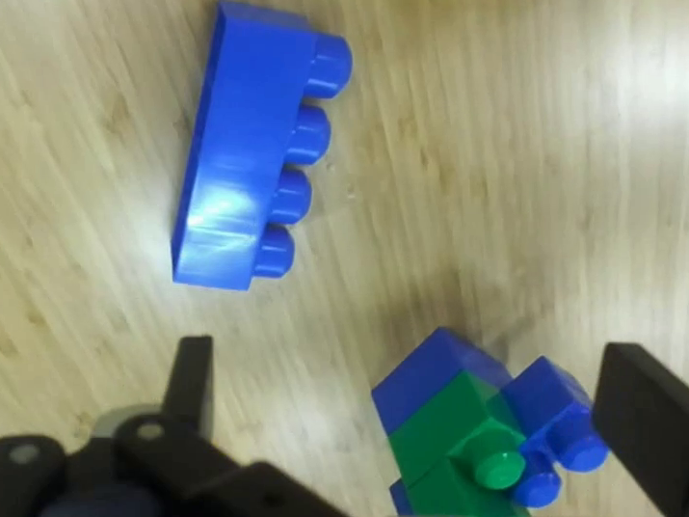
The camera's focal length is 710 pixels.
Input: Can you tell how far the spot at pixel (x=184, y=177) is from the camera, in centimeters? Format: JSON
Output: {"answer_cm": 34.3}
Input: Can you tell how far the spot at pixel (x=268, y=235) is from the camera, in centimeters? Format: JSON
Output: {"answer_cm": 34.6}
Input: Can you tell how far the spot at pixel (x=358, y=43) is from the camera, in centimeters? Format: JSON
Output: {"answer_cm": 32.6}
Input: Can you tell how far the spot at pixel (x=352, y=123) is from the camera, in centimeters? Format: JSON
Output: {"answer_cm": 34.6}
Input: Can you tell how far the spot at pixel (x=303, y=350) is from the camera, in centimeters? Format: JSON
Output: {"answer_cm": 42.2}
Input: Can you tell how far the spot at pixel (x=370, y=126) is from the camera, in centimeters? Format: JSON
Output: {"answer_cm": 34.9}
